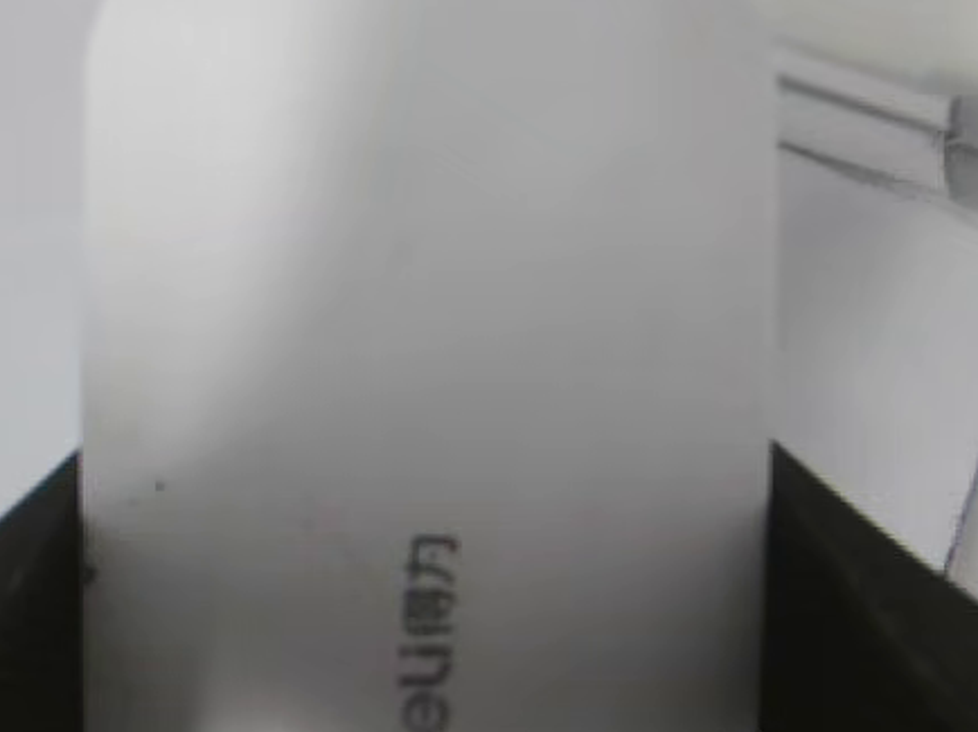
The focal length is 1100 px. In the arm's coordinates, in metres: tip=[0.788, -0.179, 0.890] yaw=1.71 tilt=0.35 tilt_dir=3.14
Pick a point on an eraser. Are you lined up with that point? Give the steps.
Eraser: at (422, 381)
Where the gripper would land: (420, 501)
Error right in the image ≈ -0.001 m
Error up in the image ≈ 0.018 m
Image right, in the arm's axes = (cos(yaw), sin(yaw)) = (cos(1.71), sin(1.71)) = (-0.139, 0.990)
Image up, in the arm's axes = (-sin(yaw), cos(yaw)) = (-0.990, -0.139)
Move = error right · image right + error up · image up = -0.001 · (-0.139, 0.990) + 0.018 · (-0.990, -0.139) = (-0.018, -0.003) m
Goal = tip + move = (0.788, -0.179) + (-0.018, -0.003) = (0.770, -0.182) m
Length of the move = √((-0.018)² + (-0.003)²) = 0.018 m
Lined up (within 0.02 m)? 0.018 < 0.02, so yes
